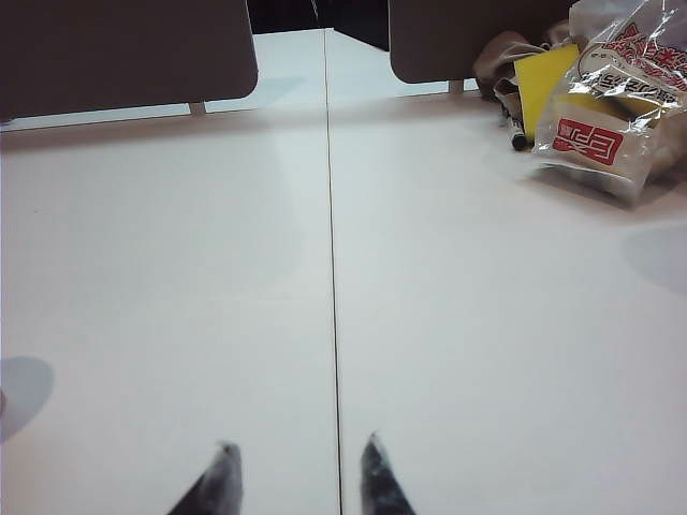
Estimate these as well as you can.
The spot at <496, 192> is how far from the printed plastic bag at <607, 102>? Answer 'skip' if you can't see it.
121 millimetres
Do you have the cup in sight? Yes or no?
no
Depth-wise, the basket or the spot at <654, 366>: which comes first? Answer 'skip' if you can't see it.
skip
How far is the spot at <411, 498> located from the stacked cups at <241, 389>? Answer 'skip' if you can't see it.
skip
